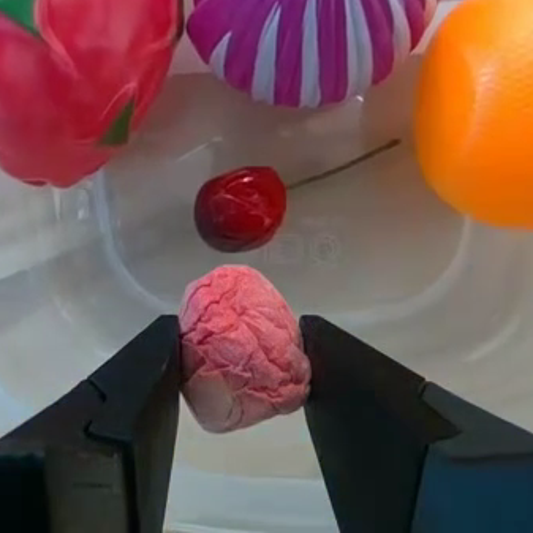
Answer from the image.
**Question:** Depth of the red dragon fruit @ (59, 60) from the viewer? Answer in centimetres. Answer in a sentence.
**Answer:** The camera is separated from the red dragon fruit @ (59, 60) by 9.3 cm.

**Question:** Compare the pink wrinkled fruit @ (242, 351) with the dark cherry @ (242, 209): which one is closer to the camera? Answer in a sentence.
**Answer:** In the comparison between the pink wrinkled fruit @ (242, 351) and the dark cherry @ (242, 209), the closer to the camera is the pink wrinkled fruit.

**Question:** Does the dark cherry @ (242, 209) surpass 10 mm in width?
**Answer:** Yep.

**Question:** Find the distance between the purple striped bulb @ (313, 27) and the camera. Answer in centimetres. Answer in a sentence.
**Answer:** Relative to the camera, the purple striped bulb @ (313, 27) sits at a depth of 9.0 cm.

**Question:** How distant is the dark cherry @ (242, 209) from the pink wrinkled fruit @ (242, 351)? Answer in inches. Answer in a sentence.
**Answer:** Measured in 3D, the distance from the pink wrinkled fruit @ (242, 351) to the dark cherry @ (242, 209) is 1.5 in.

